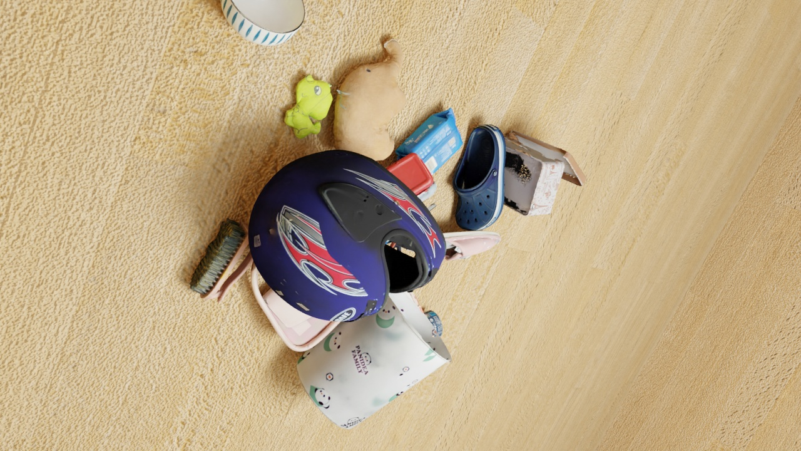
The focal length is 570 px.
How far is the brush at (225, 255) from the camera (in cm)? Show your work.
Edges: (245, 227), (203, 298)
Physical size across the line of sight ≈ 14.0 cm
Size in pixels = √((245 - 203)² + (298 - 227)²) = 82 px
Depth = focal length × physical size / size in pixels = 570 × 14.0 / 82 = 97.3 cm
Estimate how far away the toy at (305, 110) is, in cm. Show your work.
Edges: (320, 80), (297, 137)
Physical size across the line of sight ≈ 10.4 cm
Size in pixels = √((320 - 297)² + (137 - 80)²) = 61 px
Depth = focal length × physical size / size in pixels = 570 × 10.4 / 61 = 97.2 cm
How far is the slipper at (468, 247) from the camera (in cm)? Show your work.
Edges: (445, 246), (499, 241)
Physical size across the line of sight ≈ 12.5 cm
Size in pixels = √((499 - 445)² + (246 - 241)²) = 54 px
Depth = focal length × physical size / size in pixels = 570 × 12.5 / 54 = 131.9 cm
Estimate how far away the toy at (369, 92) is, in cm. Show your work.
Edges: (390, 38), (361, 154)
Physical size across the line of sight ≈ 21.1 cm
Size in pixels = √((390 - 361)² + (154 - 38)²) = 120 px
Depth = focal length × physical size / size in pixels = 570 × 21.1 / 120 = 100.2 cm
